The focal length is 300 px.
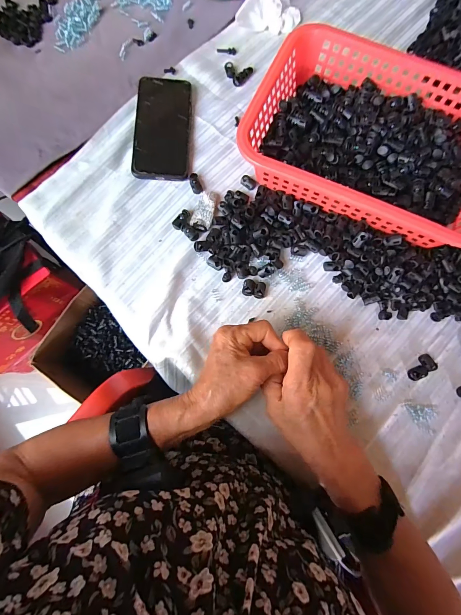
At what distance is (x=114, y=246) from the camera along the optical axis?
1.254 ft

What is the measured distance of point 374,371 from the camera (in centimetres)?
35.0

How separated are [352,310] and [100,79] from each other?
0.484 meters

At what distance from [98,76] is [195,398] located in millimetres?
482

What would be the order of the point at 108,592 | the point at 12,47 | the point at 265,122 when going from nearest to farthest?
the point at 108,592
the point at 265,122
the point at 12,47

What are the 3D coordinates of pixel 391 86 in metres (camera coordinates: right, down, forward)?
(0.206, -0.282, 0.378)

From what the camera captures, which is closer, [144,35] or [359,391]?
[359,391]

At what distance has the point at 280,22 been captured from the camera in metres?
0.451

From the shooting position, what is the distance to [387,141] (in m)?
0.361

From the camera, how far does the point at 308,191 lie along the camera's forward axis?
362 mm

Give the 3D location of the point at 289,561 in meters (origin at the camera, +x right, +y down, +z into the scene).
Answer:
(0.042, 0.182, 0.212)

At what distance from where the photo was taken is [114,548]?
0.566 feet

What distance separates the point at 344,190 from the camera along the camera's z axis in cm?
33.5

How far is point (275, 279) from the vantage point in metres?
0.375

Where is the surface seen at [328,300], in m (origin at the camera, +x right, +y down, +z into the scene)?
(0.123, -0.009, 0.371)

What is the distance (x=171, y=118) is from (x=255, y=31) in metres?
0.206

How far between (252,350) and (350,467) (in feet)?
0.457

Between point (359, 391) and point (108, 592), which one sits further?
point (359, 391)

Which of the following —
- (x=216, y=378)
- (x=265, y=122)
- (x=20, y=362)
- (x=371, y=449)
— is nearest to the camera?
(x=216, y=378)

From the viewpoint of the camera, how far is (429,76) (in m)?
0.357

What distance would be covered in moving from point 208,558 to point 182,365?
19.0cm

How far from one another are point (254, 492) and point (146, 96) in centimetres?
50.8

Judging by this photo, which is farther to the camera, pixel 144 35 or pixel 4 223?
pixel 4 223
